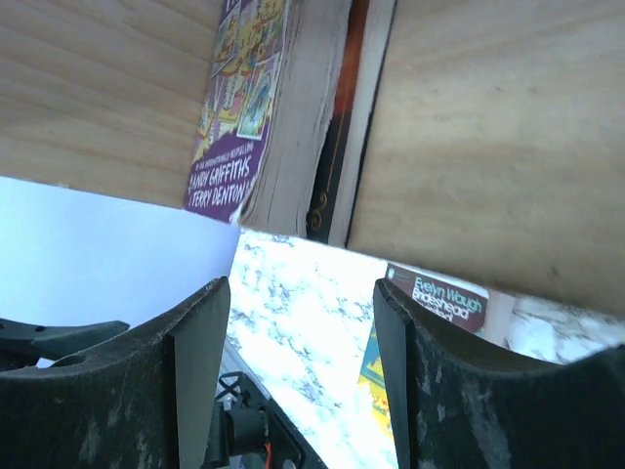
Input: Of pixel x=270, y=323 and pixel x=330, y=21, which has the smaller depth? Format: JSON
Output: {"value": "pixel x=330, y=21"}
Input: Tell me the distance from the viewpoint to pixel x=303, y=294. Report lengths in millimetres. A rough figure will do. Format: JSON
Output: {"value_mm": 555}
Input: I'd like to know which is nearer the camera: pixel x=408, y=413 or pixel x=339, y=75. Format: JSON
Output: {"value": "pixel x=408, y=413"}
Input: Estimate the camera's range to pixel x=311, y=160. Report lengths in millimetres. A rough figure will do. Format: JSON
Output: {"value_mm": 176}
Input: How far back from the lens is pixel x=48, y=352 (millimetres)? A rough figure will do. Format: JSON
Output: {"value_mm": 339}
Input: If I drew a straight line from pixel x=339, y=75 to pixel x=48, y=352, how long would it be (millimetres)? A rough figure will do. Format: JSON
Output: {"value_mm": 347}
